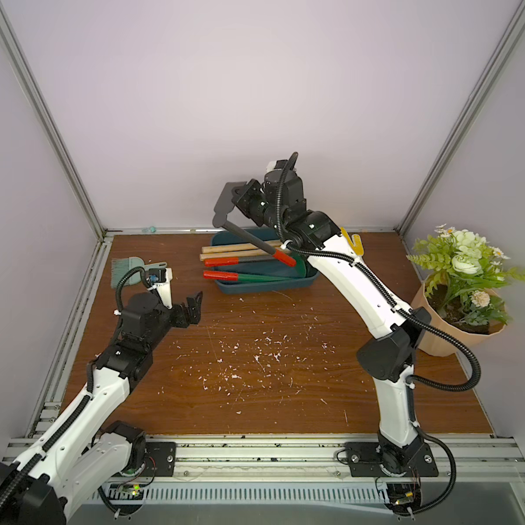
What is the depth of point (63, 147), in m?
0.978
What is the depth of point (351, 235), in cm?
122.1
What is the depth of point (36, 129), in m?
0.911
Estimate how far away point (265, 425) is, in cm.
79.6
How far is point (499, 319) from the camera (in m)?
0.782
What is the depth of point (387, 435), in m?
0.645
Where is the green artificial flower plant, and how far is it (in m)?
(464, 274), 0.733 m
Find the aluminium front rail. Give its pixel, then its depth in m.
(235, 467), 0.743 m
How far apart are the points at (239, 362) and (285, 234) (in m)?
0.481
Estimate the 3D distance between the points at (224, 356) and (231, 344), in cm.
4.1
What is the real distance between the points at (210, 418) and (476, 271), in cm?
73.1
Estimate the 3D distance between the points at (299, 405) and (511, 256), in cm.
61.0
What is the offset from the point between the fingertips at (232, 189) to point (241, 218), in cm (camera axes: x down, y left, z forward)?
7.4, -1.9, -3.7
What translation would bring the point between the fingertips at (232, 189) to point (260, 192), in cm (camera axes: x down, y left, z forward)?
2.5, -5.7, -8.6
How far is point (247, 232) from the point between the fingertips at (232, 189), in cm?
12.4
